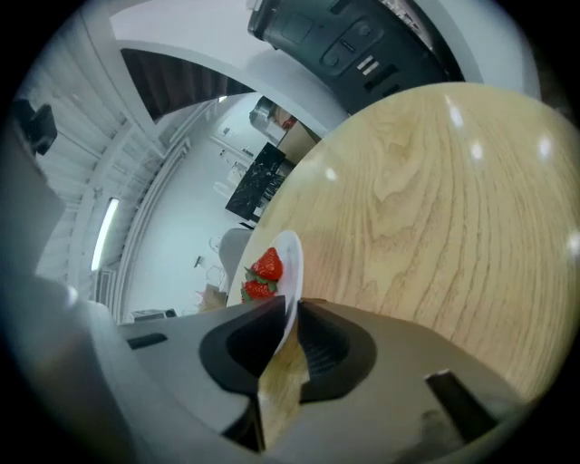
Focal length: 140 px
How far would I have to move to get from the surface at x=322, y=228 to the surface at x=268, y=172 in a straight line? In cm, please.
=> 71.2 centimetres
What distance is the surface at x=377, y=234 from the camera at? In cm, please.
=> 9.0 centimetres
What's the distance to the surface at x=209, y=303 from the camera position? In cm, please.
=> 211.4 centimetres
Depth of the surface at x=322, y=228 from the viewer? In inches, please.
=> 5.8 inches
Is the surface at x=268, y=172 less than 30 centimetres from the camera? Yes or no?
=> no
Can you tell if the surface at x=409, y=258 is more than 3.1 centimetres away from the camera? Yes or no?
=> yes
